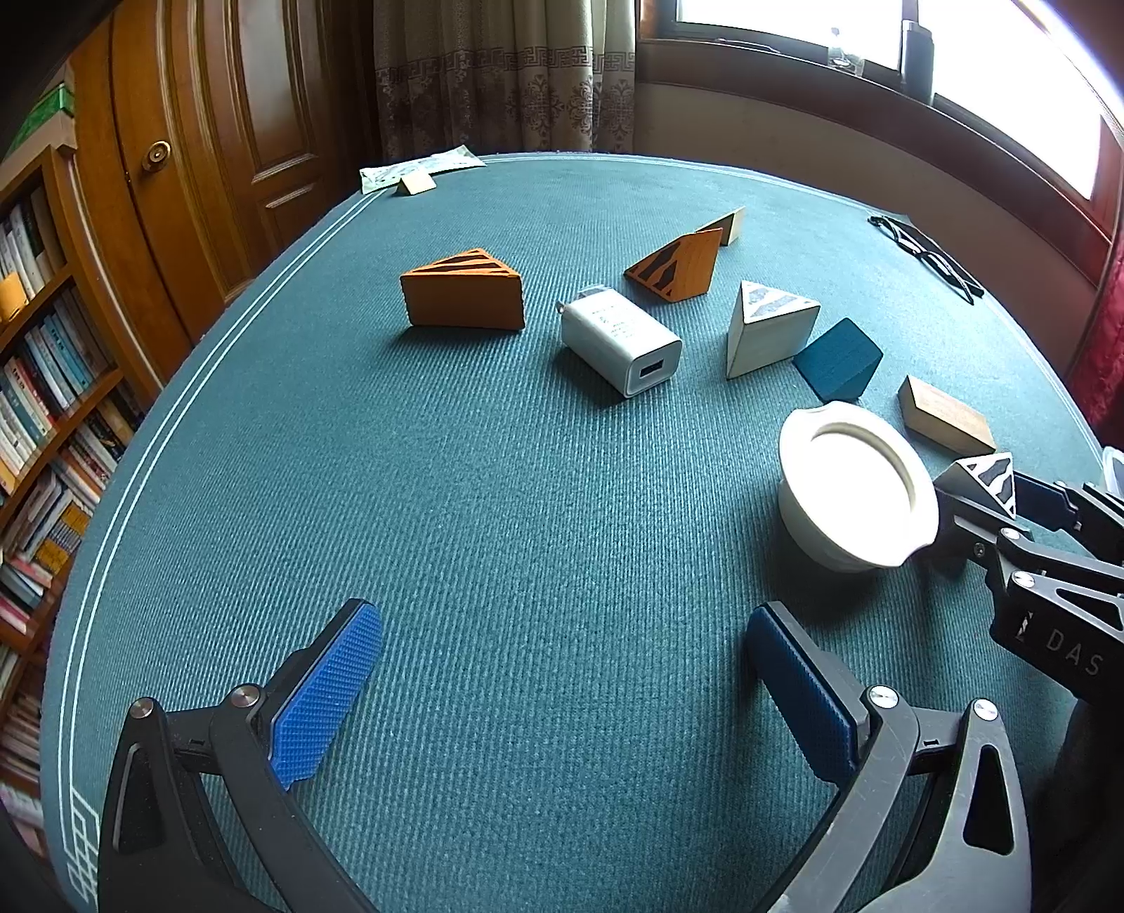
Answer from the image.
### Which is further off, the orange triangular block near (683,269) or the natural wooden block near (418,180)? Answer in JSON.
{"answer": "natural wooden block"}

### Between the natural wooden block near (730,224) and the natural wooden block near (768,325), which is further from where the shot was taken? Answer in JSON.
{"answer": "natural wooden block near (730,224)"}

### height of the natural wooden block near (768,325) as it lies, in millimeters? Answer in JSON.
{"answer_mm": 29}

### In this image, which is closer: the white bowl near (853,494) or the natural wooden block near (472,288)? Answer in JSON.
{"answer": "white bowl"}

